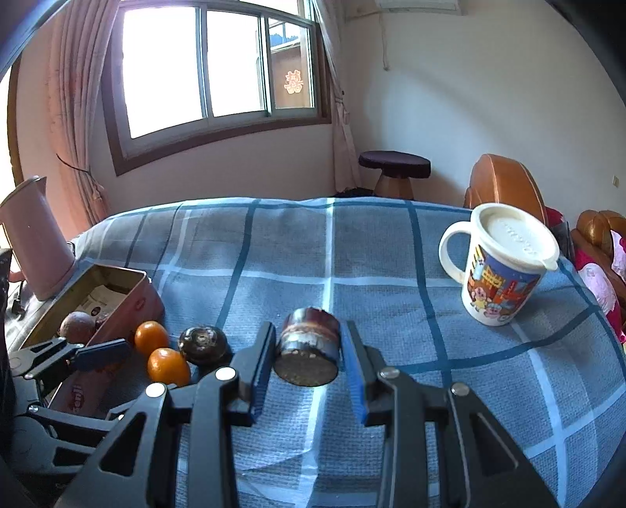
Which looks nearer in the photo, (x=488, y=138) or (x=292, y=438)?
(x=292, y=438)

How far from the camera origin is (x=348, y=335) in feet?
0.35

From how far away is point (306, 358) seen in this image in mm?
103

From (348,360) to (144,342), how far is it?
17.4cm

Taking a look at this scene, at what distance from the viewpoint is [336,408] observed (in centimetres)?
14.4

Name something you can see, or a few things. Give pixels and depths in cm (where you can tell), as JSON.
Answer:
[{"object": "lidded cartoon mug", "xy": [501, 274], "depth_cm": 14.9}, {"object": "pink jug", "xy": [35, 242]}]

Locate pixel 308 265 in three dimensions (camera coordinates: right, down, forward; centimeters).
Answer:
(0.3, -0.2, 27.2)

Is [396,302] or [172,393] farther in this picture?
[396,302]

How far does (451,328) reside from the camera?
0.631 ft

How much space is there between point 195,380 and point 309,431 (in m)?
0.10

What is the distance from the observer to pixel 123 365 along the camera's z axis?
0.562ft

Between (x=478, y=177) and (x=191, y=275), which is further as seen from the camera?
(x=478, y=177)

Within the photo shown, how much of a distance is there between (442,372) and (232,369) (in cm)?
16.4

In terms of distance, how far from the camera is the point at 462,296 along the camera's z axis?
0.22 metres

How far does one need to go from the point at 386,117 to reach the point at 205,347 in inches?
97.38

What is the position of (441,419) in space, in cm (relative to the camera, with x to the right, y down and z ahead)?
(4.7, 5.3, 6.1)

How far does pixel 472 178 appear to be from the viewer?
1410mm

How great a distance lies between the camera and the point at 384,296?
23.6 centimetres
